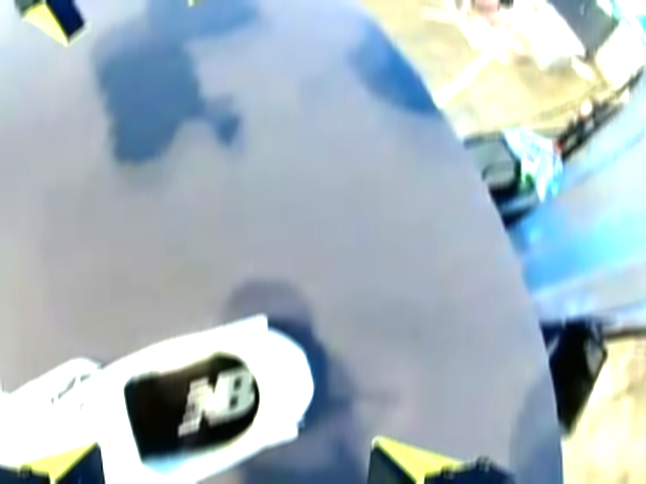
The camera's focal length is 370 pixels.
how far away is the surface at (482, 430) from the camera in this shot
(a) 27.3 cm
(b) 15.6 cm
a
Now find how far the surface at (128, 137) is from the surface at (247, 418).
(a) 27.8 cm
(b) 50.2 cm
a
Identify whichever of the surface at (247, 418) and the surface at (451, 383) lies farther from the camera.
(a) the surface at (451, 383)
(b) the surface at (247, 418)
a
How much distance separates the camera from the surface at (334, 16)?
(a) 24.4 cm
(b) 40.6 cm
b
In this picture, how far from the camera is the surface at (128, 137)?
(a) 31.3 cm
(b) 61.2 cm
a
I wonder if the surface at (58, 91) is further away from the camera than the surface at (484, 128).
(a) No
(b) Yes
a
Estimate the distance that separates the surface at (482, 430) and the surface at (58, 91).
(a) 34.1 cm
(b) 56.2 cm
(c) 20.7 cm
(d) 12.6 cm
b
